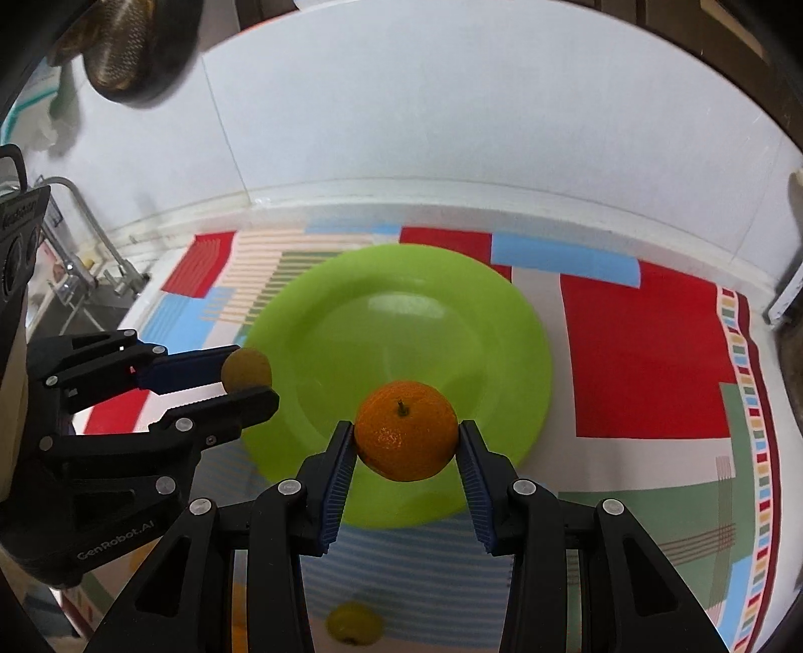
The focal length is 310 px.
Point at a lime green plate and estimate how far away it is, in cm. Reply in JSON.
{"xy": [369, 318], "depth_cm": 23.5}
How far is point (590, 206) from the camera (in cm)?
23.0
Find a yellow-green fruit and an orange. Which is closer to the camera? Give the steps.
Yellow-green fruit: at (246, 368), depth ≈ 13.4 cm
Orange: at (405, 427), depth ≈ 9.9 cm
Depths: 9.9 < 13.4
Closer to the camera: orange
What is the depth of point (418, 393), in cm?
10.7
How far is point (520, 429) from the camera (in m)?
0.165
